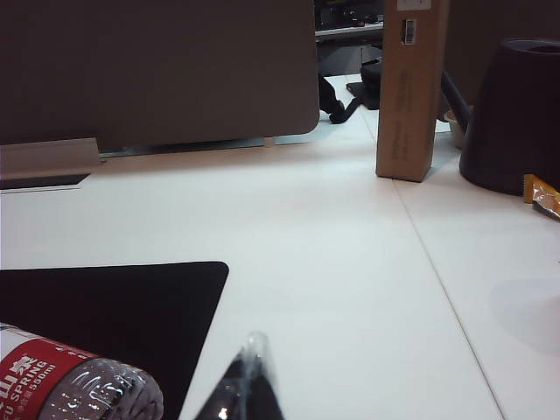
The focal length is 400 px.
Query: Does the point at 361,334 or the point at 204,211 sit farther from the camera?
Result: Depth comparison of the point at 361,334 and the point at 204,211: the farther is the point at 204,211.
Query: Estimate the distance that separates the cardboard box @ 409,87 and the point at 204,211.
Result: The estimated distance from the point at 204,211 to the cardboard box @ 409,87 is 31.8 cm.
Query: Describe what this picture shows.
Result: A white desk holds a bottle with a red label lying on a black mat, with a tall brown box, a dark rounded object and a shiny wrapper farther back.
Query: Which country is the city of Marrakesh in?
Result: Marrakesh is in Morocco.
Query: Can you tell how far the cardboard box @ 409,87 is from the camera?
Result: Seen from the camera, the cardboard box @ 409,87 lies at a depth of 51.9 cm.
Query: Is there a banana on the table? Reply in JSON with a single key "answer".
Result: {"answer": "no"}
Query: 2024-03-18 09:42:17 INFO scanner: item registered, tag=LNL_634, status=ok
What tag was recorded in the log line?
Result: The recorded tag was LNL_634.
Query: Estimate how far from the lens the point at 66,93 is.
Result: The camera depth at the point at 66,93 is 73.4 cm.
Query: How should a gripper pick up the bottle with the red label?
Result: Grip it gently around its middle so the thin plastic doesn't get crushed and the bottle doesn't roll away.
